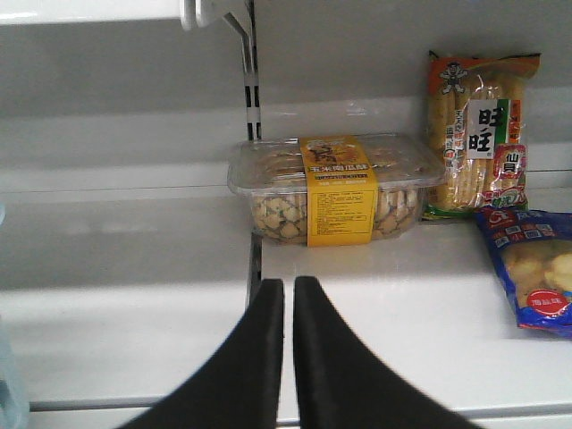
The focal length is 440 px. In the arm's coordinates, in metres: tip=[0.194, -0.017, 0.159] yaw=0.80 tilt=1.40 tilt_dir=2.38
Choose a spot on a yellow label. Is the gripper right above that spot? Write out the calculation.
Yellow label: pixel (340, 176)
Going straight down, the gripper lands at: (285, 310)
Offset right in the picture ≈ 0.056 m
Offset up in the picture ≈ 0.325 m
Picture right, in the arm's axes = (cos(yaw), sin(yaw)) = (cos(0.80), sin(0.80)) = (0.697, 0.717)
Picture up, in the arm's axes = (-sin(yaw), cos(yaw)) = (-0.717, 0.697)
Move = offset right · picture right + offset up · picture up = 0.056 · (0.697, 0.717) + 0.325 · (-0.717, 0.697) = (-0.194, 0.267) m
Goal = tip + move = (0.194, -0.017) + (-0.194, 0.267) = (0.000, 0.250) m
Length of the move = √((-0.194)² + 0.267²) = 0.330 m
Lined up (within 0.02 m)? 0.330 ≥ 0.02, so no
